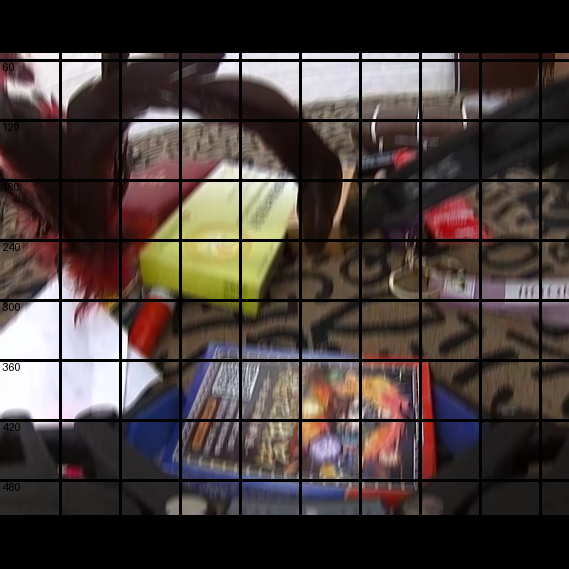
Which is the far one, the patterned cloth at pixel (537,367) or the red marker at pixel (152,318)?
red marker
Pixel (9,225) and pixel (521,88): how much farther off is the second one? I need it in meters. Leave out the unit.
0.180
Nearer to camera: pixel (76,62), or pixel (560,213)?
pixel (560,213)
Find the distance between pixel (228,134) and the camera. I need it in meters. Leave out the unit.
0.432
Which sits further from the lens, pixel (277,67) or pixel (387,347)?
pixel (277,67)
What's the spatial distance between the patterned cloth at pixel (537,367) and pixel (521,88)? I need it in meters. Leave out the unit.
0.609
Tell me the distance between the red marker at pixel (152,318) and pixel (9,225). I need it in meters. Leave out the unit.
0.294
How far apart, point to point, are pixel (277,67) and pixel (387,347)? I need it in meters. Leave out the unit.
0.495
